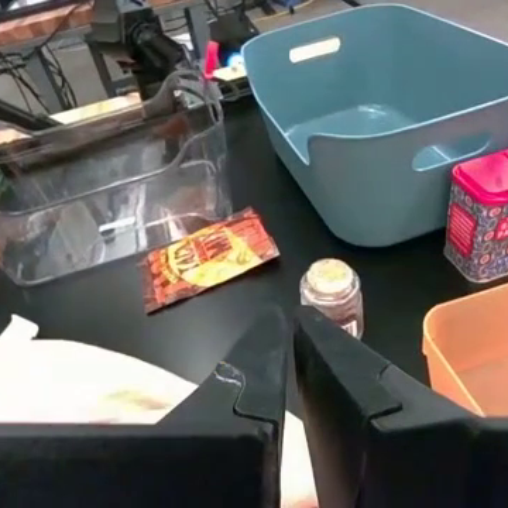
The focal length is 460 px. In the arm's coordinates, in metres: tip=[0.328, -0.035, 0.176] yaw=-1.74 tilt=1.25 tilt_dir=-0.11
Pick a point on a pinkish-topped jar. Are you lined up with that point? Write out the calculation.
Pinkish-topped jar: pixel (507, 189)
Where the gripper would land if lowered vertically: below the picture
Error right in the picture ≈ 0.137 m
Error up in the picture ≈ 0.179 m
Picture right, in the arm's axes = (cos(yaw), sin(yaw)) = (cos(-1.74), sin(-1.74)) = (-0.168, -0.986)
Picture up, in the arm's axes = (-sin(yaw), cos(yaw)) = (0.986, -0.168)
Move = error right × picture right + error up × picture up = 0.137 × (-0.168, -0.986) + 0.179 × (0.986, -0.168) = (0.153, -0.165) m
Target = tip + move = (0.328, -0.035) + (0.153, -0.165) = (0.481, -0.200) m
Distance to move = √(0.153² + (-0.165)²) = 0.225 m
Lined up (within 0.02 m)? 0.225 ≥ 0.02, so no
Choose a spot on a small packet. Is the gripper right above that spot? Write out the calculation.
Small packet: pixel (232, 246)
Where the gripper would land if lowered vertically: below the picture
Error right in the picture ≈ -0.062 m
Error up in the picture ≈ 0.243 m
Picture right, in the arm's axes = (cos(yaw), sin(yaw)) = (cos(-1.74), sin(-1.74)) = (-0.168, -0.986)
Picture up, in the arm's axes = (-sin(yaw), cos(yaw)) = (0.986, -0.168)
Move = error right × picture right + error up × picture up = -0.062 × (-0.168, -0.986) + 0.243 × (0.986, -0.168) = (0.250, 0.020) m
Target = tip + move = (0.328, -0.035) + (0.250, 0.020) = (0.578, -0.015) m
Distance to move = √(0.250² + 0.020²) = 0.251 m
Lined up (within 0.02 m)? 0.251 ≥ 0.02, so no
